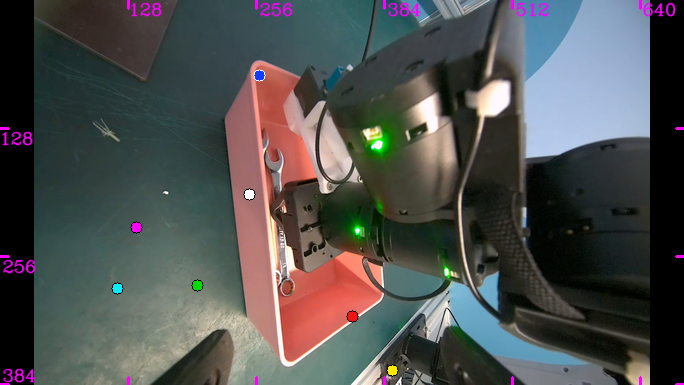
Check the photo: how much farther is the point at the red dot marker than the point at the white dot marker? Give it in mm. Depth difference is 55 mm.
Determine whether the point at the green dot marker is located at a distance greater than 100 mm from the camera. yes
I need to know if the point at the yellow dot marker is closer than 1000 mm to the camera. yes
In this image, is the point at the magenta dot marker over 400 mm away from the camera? no
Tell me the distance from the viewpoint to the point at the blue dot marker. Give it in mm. 175 mm.
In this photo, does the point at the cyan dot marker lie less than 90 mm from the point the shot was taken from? no
